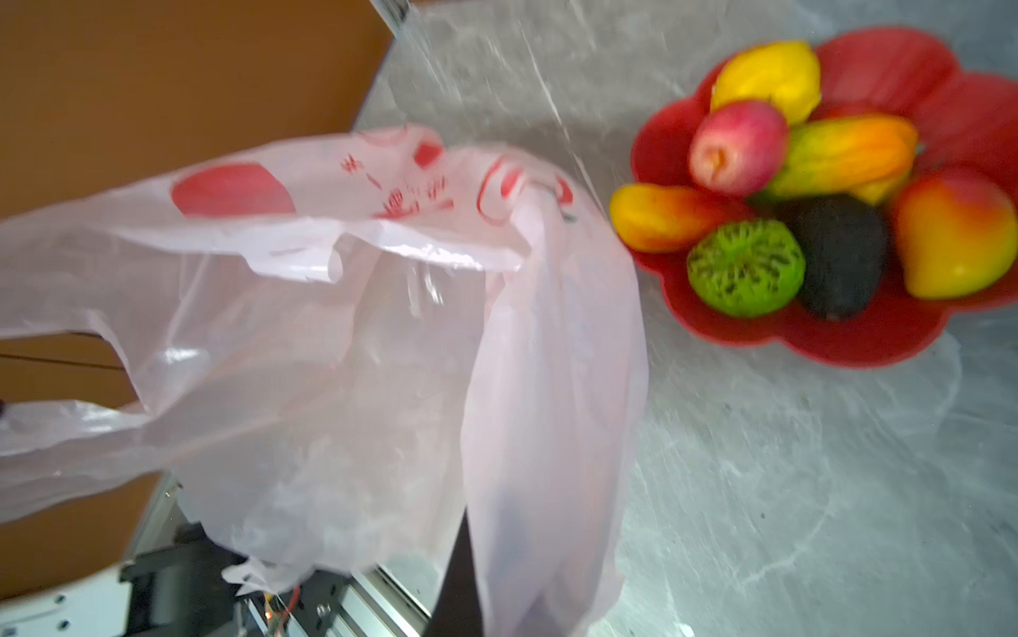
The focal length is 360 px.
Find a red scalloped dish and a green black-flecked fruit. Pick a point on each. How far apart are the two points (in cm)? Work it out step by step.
Red scalloped dish: at (892, 69), depth ≈ 26.8 cm
Green black-flecked fruit: at (744, 266), depth ≈ 24.8 cm
Gap in the image plane ≈ 18.8 cm
Depth gap = 26.8 − 24.8 = 2.0 cm
Straight-line distance = √(gap in the image plane² + depth gap²) = √(18.8² + 2.0²) = 18.9 cm
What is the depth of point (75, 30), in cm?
38.6
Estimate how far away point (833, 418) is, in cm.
26.1
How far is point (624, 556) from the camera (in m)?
0.292
